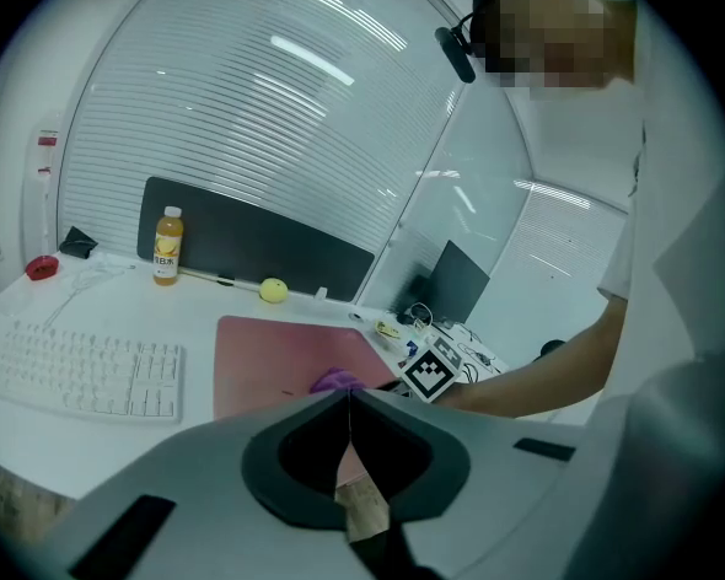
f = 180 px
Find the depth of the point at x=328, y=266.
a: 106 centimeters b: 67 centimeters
b
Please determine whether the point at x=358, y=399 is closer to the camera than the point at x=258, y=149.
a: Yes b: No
a
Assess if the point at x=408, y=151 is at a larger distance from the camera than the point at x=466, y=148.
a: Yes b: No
b
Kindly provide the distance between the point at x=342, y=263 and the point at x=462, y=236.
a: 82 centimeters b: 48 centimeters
a
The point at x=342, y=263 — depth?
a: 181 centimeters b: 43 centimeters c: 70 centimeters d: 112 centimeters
c
